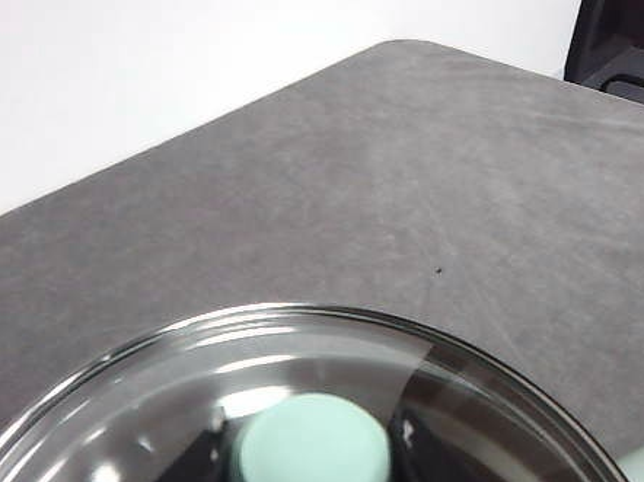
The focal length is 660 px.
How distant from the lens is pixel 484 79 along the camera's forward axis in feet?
2.410

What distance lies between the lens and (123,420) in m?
0.164

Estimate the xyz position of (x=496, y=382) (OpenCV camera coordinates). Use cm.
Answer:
(4.4, 3.6, 16.8)

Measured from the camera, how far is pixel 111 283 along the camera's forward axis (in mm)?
445

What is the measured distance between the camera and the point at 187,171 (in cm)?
56.5

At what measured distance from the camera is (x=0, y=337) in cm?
40.0

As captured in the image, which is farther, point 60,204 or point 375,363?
point 60,204

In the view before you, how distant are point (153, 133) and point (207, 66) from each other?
80 mm

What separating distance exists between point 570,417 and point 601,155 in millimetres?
497

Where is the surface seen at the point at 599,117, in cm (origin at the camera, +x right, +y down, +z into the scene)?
(27.3, -12.2, 66.8)

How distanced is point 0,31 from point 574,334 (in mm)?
427

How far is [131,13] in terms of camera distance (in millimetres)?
528

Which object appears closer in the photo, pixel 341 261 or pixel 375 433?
pixel 375 433

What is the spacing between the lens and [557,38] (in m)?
1.286

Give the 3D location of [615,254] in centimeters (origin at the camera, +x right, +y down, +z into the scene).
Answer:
(21.4, 1.0, 48.8)

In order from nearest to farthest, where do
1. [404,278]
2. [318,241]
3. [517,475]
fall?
1. [517,475]
2. [404,278]
3. [318,241]

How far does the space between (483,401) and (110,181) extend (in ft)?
1.471

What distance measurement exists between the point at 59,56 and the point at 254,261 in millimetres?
210

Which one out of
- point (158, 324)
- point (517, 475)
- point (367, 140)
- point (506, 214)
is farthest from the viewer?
point (367, 140)

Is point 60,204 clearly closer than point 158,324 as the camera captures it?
No

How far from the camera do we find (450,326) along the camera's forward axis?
0.421 m

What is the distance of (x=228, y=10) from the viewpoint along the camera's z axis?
606 millimetres

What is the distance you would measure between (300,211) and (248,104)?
0.652 ft
